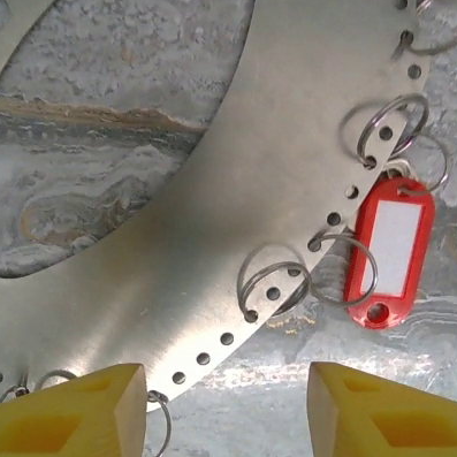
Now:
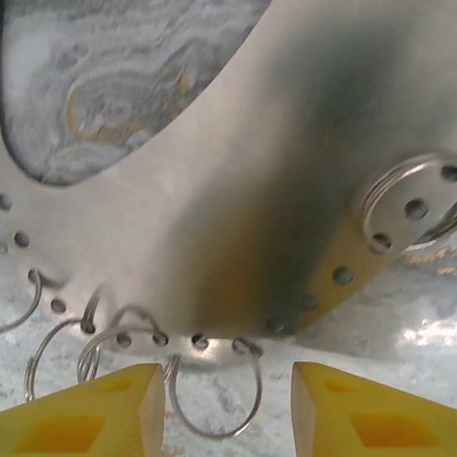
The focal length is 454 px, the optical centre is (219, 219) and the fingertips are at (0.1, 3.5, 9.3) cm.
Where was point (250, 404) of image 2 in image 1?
[159, 441]
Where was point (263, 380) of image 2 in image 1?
[171, 420]
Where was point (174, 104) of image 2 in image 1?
[112, 218]
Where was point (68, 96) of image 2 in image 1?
[24, 207]
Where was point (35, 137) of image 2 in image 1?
out of view
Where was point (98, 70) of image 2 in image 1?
[52, 191]
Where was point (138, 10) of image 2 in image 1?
[89, 153]
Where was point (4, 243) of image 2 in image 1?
out of view
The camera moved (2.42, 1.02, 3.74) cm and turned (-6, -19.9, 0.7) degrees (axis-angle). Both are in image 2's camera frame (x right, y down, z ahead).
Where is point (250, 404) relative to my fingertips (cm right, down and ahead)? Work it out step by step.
Same point in image 1: (159, 441)
Lens distortion: small
Without the rotation = (159, 441) rotated by (6, 19.9, -0.7) degrees = (320, 387)
Disparity in x = 320 − 250 = 70 px
Pixels from centre = 320 − 219 = 101 px
Depth = (focal length × move right − pixels from centre × move ahead) / disparity = (454 × 2.42 − 101 × 3.74) / 70 = (1098.68 − 377.74) / 70 = 720.94 / 70 = 10.3 cm
Right of the camera = (x − centre x) × depth / focal length = (250 − 219) × 10.3 / 454 = 0.7 cm
Down from the camera = (y − centre y) × depth / focal length = (404 − 219) × 10.3 / 454 = 4.2 cm
Offset = (right, down, depth) − fingertips = (0.7, 4.2, 10.3) − (0.1, 3.5, 9.3) = (0.6, 0.7, 1.0) cm
Is that point where the fingertips would close? maybe
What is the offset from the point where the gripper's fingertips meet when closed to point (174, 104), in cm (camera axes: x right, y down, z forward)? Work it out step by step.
Same point in image 1: (112, 218)
Lens distortion: small
Without the rotation = (112, 218) rotated by (6, 19.9, -0.7) degrees = (272, 171)
Disparity in x = 272 − 174 = 98 px
Pixels from centre = 272 − 219 = 53 px
Depth = (focal length × move right − pixels from centre × move ahead) / disparity = (454 × 2.42 − 53 × 3.74) / 98 = (1098.68 − 198.22) / 98 = 900.46 / 98 = 9.2 cm
Right of the camera = (x − centre x) × depth / focal length = (174 − 219) × 9.2 / 454 = -0.9 cm
Down from the camera = (y − centre y) × depth / focal length = (104 − 219) × 9.2 / 454 = -2.3 cm
Offset = (right, down, depth) − fingertips = (-0.9, -2.3, 9.2) − (0.1, 3.5, 9.3) = (-1.0, -5.8, -0.1) cm
Is that point where the fingertips would close? no
